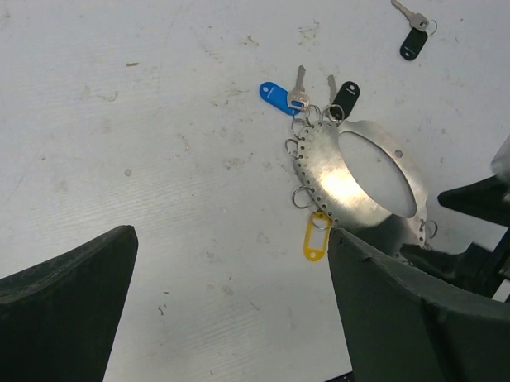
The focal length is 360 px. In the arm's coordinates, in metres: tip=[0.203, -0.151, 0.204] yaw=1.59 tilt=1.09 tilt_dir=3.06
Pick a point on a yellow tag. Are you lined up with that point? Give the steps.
Yellow tag: at (314, 254)
Where the gripper would land if it went straight down: (200, 248)
Gap right in the image ≈ 0.113 m
Gap up in the image ≈ -0.003 m
Image right, in the arm's axes = (cos(yaw), sin(yaw)) = (cos(1.59), sin(1.59)) = (-0.019, 1.000)
Image up, in the arm's axes = (-sin(yaw), cos(yaw)) = (-1.000, -0.019)
Move = gap right · image right + gap up · image up = 0.113 · (-0.019, 1.000) + (-0.003) · (-1.000, -0.019) = (0.001, 0.113) m
Goal = tip + move = (0.203, -0.151) + (0.001, 0.113) = (0.204, -0.038) m
Distance to move = √(0.001² + 0.113²) = 0.113 m
Lined up (within 0.02 m)? 0.113 ≥ 0.02, so no
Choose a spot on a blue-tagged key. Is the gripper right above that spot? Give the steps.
Blue-tagged key: at (273, 93)
Where the gripper would land if it went straight down: (200, 248)
Gap right in the image ≈ 0.069 m
Gap up in the image ≈ 0.161 m
Image right, in the arm's axes = (cos(yaw), sin(yaw)) = (cos(1.59), sin(1.59)) = (-0.019, 1.000)
Image up, in the arm's axes = (-sin(yaw), cos(yaw)) = (-1.000, -0.019)
Move = gap right · image right + gap up · image up = 0.069 · (-0.019, 1.000) + 0.161 · (-1.000, -0.019) = (-0.162, 0.066) m
Goal = tip + move = (0.203, -0.151) + (-0.162, 0.066) = (0.041, -0.085) m
Distance to move = √((-0.162)² + 0.066²) = 0.175 m
Lined up (within 0.02 m)? 0.175 ≥ 0.02, so no
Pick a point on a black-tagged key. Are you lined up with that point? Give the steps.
Black-tagged key: at (417, 37)
Where the gripper would land if it went straight down: (200, 248)
Gap right in the image ≈ 0.243 m
Gap up in the image ≈ 0.247 m
Image right, in the arm's axes = (cos(yaw), sin(yaw)) = (cos(1.59), sin(1.59)) = (-0.019, 1.000)
Image up, in the arm's axes = (-sin(yaw), cos(yaw)) = (-1.000, -0.019)
Move = gap right · image right + gap up · image up = 0.243 · (-0.019, 1.000) + 0.247 · (-1.000, -0.019) = (-0.252, 0.238) m
Goal = tip + move = (0.203, -0.151) + (-0.252, 0.238) = (-0.049, 0.087) m
Distance to move = √((-0.252)² + 0.238²) = 0.347 m
Lined up (within 0.02 m)? 0.347 ≥ 0.02, so no
